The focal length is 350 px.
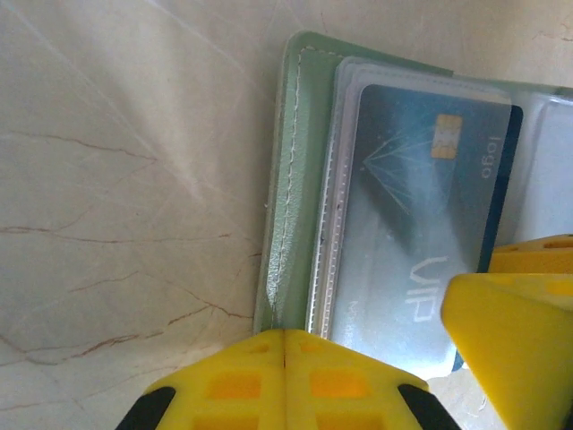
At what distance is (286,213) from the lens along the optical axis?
8.4cm

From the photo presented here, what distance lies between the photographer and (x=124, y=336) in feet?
0.246

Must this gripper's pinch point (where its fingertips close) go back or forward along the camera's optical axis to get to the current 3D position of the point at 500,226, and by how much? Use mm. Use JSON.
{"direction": "forward", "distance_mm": 34}

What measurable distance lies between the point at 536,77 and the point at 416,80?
3.39 inches

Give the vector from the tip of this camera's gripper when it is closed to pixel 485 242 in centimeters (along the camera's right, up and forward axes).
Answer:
(6.3, 2.7, 1.6)

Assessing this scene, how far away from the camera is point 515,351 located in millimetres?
74

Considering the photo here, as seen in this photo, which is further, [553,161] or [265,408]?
[553,161]

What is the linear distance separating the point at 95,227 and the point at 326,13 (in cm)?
7.1

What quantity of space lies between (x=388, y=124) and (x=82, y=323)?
8.1 cm

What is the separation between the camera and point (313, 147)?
81 mm

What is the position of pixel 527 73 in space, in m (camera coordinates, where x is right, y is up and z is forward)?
(0.094, 0.054, 0.132)

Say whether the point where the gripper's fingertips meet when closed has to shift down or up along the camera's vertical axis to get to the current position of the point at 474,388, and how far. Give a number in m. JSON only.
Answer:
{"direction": "down", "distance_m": 0.046}

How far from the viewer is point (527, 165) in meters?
0.128

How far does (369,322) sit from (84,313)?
71mm

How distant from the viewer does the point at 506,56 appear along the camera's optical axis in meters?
0.123

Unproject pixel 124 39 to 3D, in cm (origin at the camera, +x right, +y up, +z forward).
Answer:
(-2.9, 3.2, 6.3)

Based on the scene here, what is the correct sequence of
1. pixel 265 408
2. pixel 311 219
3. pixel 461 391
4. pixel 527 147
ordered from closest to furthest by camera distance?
1. pixel 265 408
2. pixel 311 219
3. pixel 527 147
4. pixel 461 391

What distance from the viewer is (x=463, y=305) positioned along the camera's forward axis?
0.296 feet

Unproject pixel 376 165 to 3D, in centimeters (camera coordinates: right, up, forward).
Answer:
(2.3, 1.3, 8.7)

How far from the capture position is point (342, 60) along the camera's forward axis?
7.9 centimetres

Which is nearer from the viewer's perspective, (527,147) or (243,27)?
(243,27)

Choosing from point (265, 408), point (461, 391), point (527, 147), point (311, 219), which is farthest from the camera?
point (461, 391)

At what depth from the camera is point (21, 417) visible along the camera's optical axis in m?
0.068

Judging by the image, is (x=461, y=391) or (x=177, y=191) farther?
(x=461, y=391)

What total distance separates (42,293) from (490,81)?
0.434 feet

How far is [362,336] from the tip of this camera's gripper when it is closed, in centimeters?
2.3
